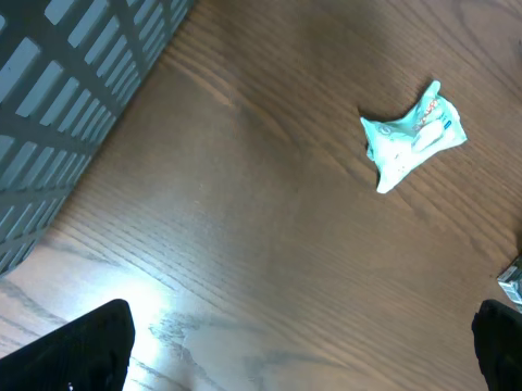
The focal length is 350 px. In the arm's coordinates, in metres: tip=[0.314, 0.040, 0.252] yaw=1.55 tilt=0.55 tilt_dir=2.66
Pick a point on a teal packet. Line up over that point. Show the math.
Teal packet: pixel (405, 140)
Where the gripper would land: (228, 237)
Offset right in the image ≈ 0.173 m
Offset up in the image ≈ 0.100 m
Image right, in the arm's axes = (cos(yaw), sin(yaw)) = (cos(1.55), sin(1.55)) = (0.021, 1.000)
Image up, in the arm's axes = (-sin(yaw), cos(yaw)) = (-1.000, 0.021)
Move = offset right × image right + offset up × image up = 0.173 × (0.021, 1.000) + 0.100 × (-1.000, 0.021) = (-0.096, 0.175) m
Target = tip + move = (0.314, 0.040) + (-0.096, 0.175) = (0.218, 0.215) m
Length of the move = √((-0.096)² + 0.175²) = 0.200 m
Already lined up (within 0.02 m)? 0.200 ≥ 0.02, so no
